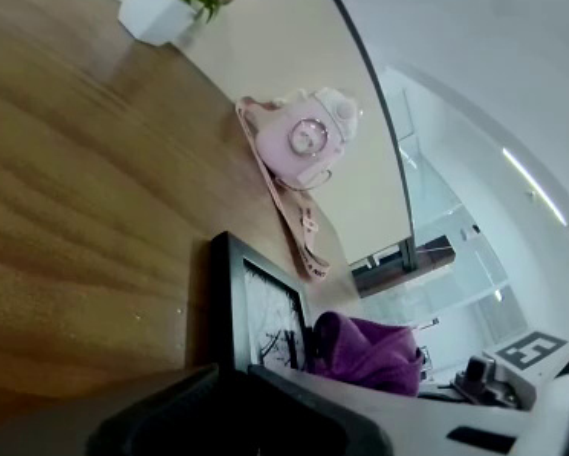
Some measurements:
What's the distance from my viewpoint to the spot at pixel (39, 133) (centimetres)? 6.8
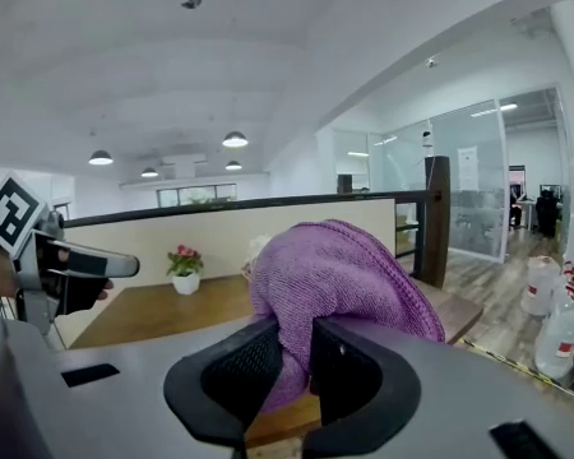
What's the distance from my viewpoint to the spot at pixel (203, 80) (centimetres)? 322.4
